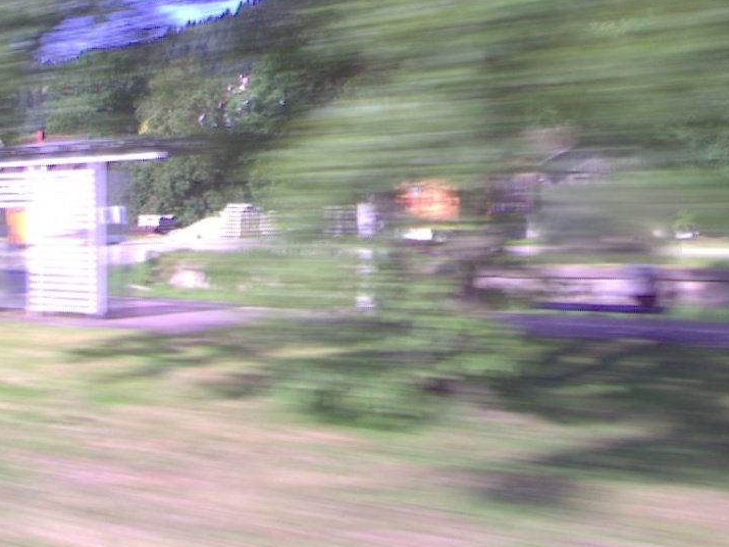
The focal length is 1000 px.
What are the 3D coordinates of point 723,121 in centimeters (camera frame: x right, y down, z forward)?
(95, -39, 265)

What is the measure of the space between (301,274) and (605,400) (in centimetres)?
618

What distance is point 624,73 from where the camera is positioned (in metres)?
2.68

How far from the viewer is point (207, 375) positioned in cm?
1131

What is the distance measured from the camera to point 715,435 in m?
8.36

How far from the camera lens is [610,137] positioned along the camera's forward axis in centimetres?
298

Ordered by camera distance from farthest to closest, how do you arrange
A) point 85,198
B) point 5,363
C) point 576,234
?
point 576,234, point 85,198, point 5,363

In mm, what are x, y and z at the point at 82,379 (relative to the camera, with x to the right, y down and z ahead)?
(-3224, 1159, 11464)

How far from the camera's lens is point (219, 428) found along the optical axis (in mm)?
8430

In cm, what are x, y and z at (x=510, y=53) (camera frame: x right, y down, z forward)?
(71, -103, 485)

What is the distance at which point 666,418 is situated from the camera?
9077 mm

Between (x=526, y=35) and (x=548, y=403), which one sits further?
(x=548, y=403)

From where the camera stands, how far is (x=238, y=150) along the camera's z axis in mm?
11764

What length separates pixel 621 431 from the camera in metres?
8.52

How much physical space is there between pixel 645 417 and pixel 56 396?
235 inches

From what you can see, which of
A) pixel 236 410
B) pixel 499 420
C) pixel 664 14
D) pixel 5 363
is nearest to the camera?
pixel 664 14

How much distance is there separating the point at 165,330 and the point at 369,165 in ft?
34.9

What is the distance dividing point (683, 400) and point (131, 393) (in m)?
5.59

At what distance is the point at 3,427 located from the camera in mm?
8668

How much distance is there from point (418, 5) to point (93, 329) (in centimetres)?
1218

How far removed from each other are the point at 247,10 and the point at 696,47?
7.58 metres
